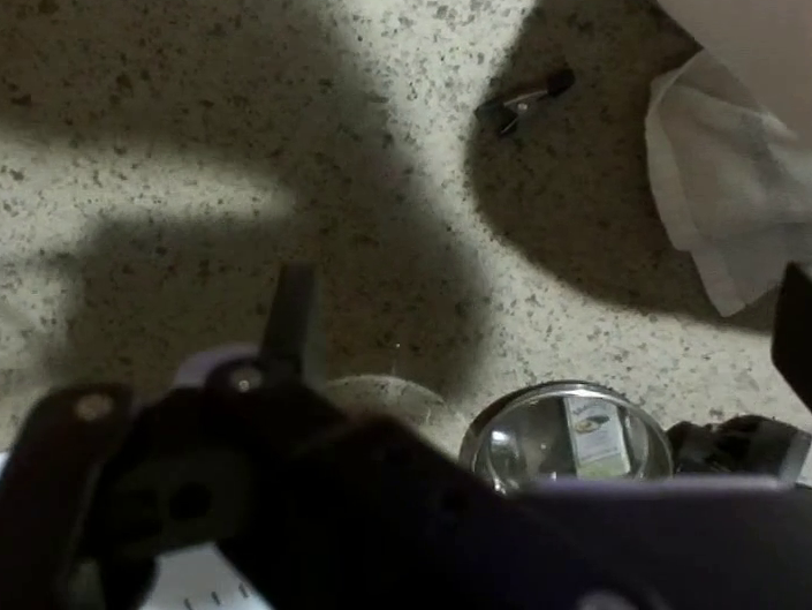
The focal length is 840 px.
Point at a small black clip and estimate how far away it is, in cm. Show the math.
Position in the image: (511, 106)
Edge pixels: (496, 119), (561, 68)
Size in the image = sqrt((561 - 496)**2 + (119 - 68)**2) = 83 px
Real size ~ 4.6 cm
Depth = focal length * real size / size in the image = 840 * 4.6 / 83 = 46.6 cm
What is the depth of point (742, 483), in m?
0.099
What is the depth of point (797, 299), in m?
0.152
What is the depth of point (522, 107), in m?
0.472
